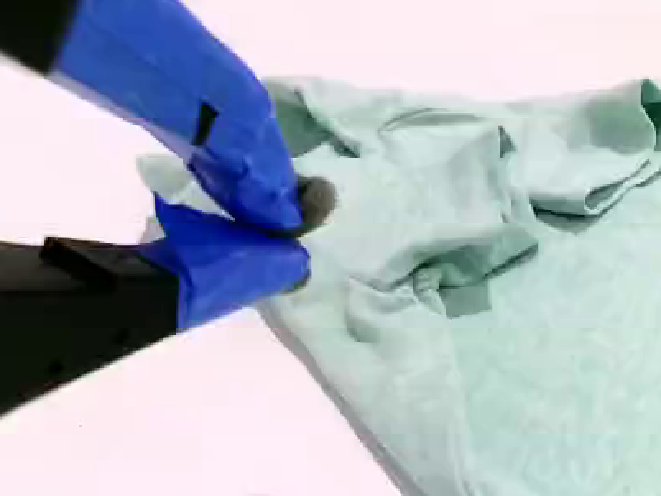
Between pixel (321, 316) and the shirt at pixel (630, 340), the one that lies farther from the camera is pixel (321, 316).
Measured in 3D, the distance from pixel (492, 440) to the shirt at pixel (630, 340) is 0.054 m.
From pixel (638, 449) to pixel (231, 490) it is 0.103 m.
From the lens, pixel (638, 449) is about 0.165 m away.
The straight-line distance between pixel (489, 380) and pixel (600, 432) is 0.035 m.
